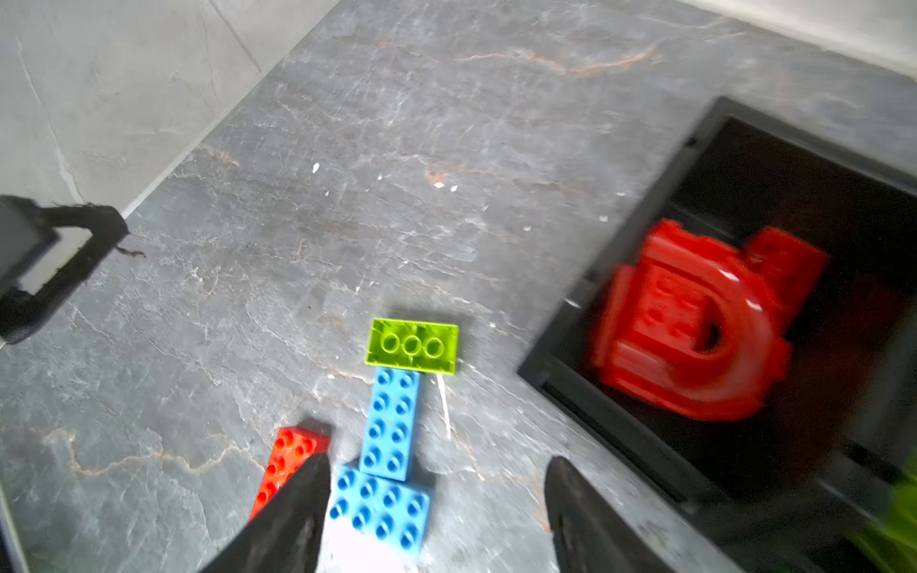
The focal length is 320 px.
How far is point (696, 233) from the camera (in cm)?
23.1
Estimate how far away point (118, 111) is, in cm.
36.5
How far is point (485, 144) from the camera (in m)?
0.290
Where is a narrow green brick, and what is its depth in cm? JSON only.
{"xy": [409, 344], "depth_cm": 23.2}
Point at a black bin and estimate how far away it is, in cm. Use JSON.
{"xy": [781, 478], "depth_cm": 13.6}
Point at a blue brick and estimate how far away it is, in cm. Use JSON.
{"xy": [383, 506], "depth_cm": 20.1}
